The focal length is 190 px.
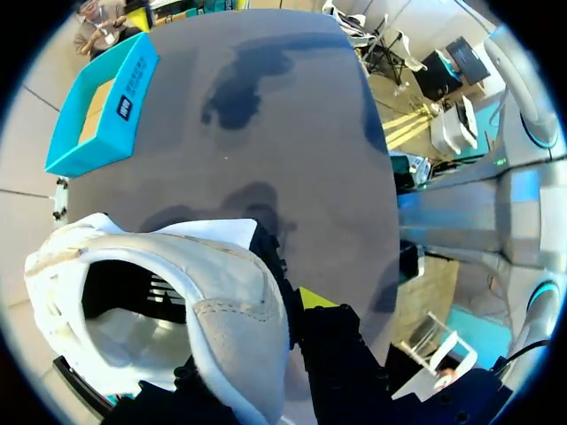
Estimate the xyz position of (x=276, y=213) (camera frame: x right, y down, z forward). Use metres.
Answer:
(-0.010, -0.006, 0.371)

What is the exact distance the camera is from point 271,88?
37.6 cm

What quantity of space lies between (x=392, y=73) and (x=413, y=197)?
174.2cm

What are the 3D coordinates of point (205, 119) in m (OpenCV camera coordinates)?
(-0.170, -0.218, 0.355)

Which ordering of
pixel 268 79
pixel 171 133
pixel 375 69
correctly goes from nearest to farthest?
pixel 171 133 < pixel 268 79 < pixel 375 69

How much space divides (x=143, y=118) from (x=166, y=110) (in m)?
0.07

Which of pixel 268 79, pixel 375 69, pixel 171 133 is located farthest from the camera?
pixel 375 69

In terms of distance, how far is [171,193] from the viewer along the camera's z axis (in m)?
0.34

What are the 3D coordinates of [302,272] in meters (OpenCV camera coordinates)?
(0.042, 0.114, 0.375)

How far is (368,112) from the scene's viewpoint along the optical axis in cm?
40.7

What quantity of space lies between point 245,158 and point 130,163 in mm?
292

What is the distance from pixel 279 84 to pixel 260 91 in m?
0.05

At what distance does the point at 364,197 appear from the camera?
39.8 centimetres

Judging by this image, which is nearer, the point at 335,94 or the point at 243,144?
the point at 243,144

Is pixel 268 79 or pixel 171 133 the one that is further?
pixel 268 79

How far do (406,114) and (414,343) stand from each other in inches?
93.42

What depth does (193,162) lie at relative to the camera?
1.151ft

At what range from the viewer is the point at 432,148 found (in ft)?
4.53

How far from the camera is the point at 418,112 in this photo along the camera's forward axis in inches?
53.92

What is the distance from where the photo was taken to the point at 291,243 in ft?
1.22

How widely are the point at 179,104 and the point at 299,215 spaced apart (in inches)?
15.59

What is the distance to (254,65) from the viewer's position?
1.222ft

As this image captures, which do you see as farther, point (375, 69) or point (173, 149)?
point (375, 69)
